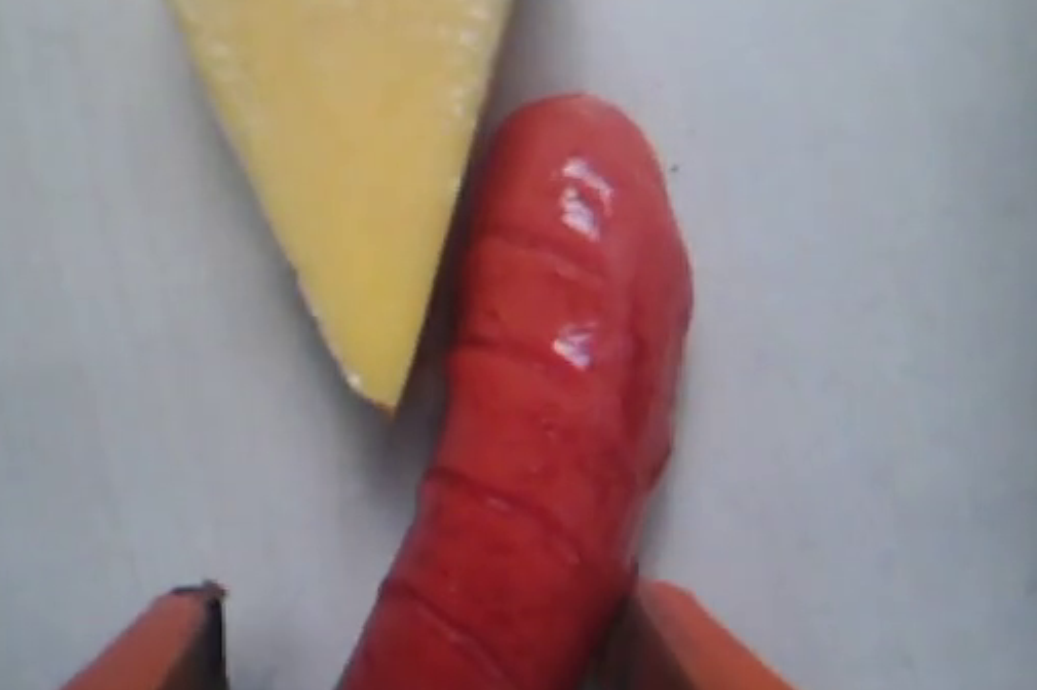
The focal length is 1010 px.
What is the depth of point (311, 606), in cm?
14.1
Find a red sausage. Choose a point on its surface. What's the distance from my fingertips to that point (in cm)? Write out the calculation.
Where the fingertips would meet: pixel (425, 658), depth: about 12.0 cm
Red sausage: pixel (528, 491), depth: about 10.9 cm
Forward = object depth - fingertip depth = 10.9 - 12.0 = -1.1 cm
Right of the fingertips: about 1.1 cm
Down from the fingertips: about -2.1 cm
Distance = sqrt(forward^2 + right^2 + down^2) = sqrt((-1.1)^2 + 1.1^2 + (-2.1)^2) = 2.6 cm
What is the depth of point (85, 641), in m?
0.144
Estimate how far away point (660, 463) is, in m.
0.119
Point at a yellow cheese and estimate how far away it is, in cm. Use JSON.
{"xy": [350, 105], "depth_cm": 10.1}
